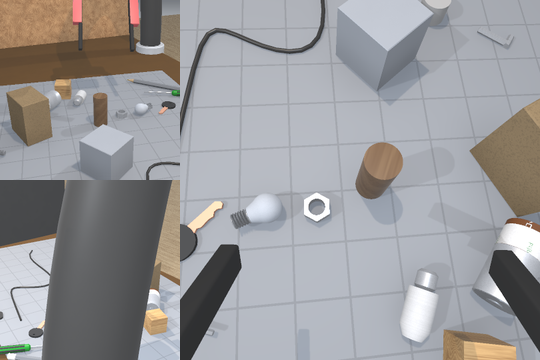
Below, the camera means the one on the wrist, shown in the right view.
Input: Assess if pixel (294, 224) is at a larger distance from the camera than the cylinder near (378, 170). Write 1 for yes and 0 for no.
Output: 1
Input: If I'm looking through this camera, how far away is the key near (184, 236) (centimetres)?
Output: 20.8
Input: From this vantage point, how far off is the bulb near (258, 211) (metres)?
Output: 0.202
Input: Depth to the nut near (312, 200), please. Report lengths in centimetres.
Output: 22.1
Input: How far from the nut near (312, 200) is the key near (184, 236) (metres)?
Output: 0.097
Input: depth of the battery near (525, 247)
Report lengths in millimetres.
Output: 204
